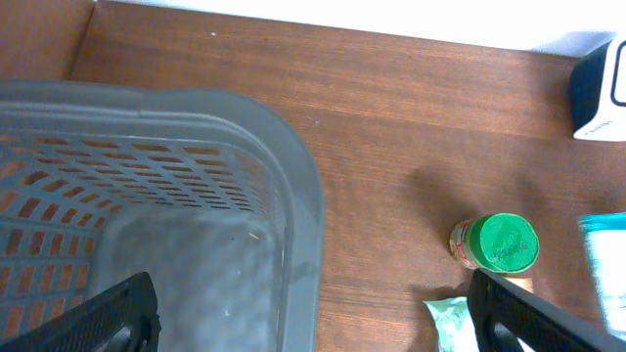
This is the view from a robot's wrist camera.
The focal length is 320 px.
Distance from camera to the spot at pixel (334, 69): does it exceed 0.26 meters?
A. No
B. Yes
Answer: B. Yes
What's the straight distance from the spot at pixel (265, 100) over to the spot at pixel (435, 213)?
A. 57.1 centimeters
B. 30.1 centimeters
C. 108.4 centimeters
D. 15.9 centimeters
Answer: B. 30.1 centimeters
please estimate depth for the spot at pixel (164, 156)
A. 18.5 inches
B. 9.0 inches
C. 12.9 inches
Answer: B. 9.0 inches
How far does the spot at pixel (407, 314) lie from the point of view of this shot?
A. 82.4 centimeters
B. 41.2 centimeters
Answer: B. 41.2 centimeters
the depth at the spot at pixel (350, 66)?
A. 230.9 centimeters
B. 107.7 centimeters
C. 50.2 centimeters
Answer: C. 50.2 centimeters
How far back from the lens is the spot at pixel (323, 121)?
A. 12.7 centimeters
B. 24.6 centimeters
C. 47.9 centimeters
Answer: C. 47.9 centimeters
